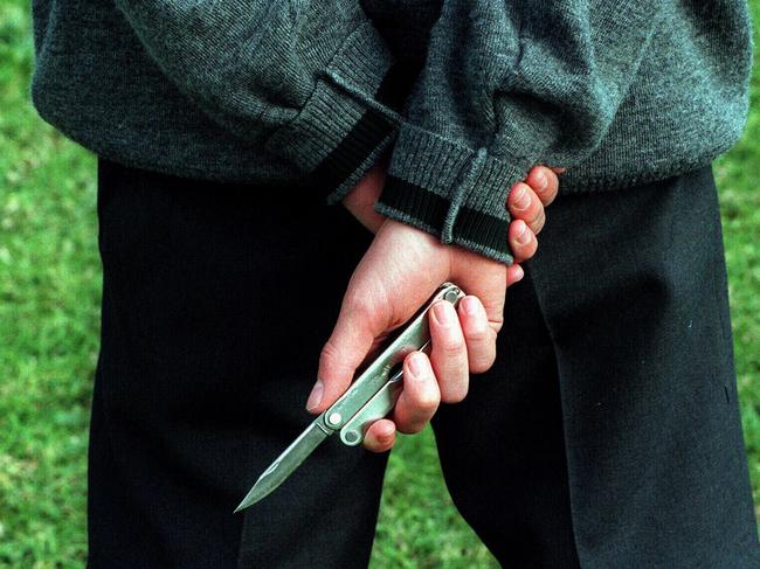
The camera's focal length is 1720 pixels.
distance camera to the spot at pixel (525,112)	87 centimeters
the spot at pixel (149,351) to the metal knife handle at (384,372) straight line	16 centimeters
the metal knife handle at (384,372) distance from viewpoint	92 centimeters
